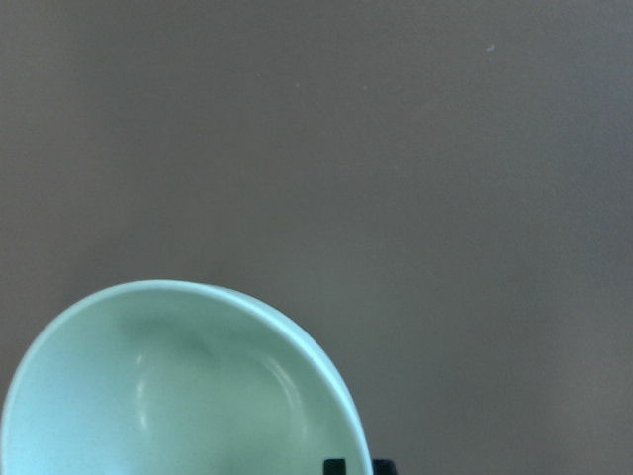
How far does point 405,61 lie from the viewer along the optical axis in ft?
0.603

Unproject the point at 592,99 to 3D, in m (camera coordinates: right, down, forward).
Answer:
(0.103, -0.051, 0.170)

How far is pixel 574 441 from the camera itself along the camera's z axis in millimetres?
179

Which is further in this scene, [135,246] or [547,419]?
[135,246]

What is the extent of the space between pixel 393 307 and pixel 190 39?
14.7 centimetres

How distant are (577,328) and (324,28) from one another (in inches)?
6.15

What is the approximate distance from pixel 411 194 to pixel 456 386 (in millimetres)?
81

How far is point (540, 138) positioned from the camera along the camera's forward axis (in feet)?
0.574

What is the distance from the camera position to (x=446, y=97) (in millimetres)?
181

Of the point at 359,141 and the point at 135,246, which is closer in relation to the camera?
the point at 359,141

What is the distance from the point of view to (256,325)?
18.7cm

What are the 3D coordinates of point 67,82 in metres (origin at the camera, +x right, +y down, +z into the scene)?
(-0.119, -0.073, 0.217)

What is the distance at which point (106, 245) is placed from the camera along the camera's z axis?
0.717 feet

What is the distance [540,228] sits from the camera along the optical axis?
0.581 ft

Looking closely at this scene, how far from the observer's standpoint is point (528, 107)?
0.575 feet

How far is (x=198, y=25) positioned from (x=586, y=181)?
0.172 metres

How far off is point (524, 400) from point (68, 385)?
180 mm

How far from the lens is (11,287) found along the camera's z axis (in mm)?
233

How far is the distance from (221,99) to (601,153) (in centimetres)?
15.5

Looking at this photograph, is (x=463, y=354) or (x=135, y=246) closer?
(x=463, y=354)

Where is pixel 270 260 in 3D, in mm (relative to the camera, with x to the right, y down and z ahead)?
(-21, 11, 201)
